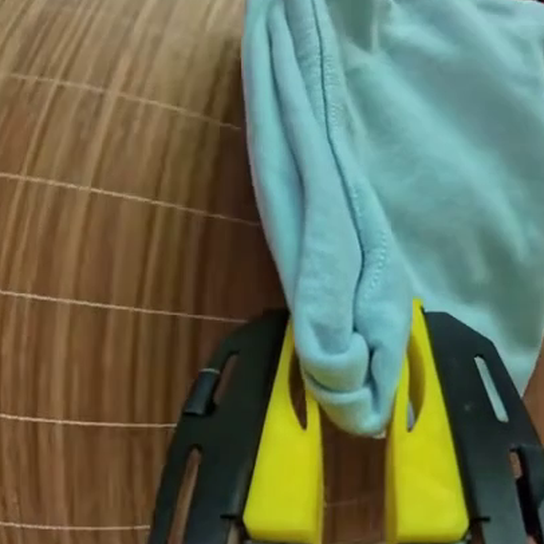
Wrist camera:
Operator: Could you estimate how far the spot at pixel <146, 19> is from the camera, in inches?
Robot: 10 inches from the camera.
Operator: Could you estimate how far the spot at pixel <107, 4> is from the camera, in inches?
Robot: 9 inches from the camera.
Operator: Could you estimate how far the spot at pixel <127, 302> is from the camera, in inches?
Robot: 9 inches from the camera.
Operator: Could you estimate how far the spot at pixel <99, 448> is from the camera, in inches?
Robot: 8 inches from the camera.
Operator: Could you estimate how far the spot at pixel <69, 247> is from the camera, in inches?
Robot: 8 inches from the camera.
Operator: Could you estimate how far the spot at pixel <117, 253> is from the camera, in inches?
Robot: 9 inches from the camera.
